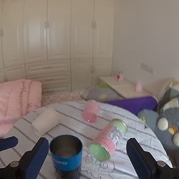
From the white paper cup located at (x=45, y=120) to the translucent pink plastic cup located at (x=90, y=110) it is 0.165 m.
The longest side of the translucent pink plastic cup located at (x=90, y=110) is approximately 0.085 m.
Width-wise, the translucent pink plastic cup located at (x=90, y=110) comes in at 0.060 m.
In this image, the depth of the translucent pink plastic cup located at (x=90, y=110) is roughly 0.448 m.
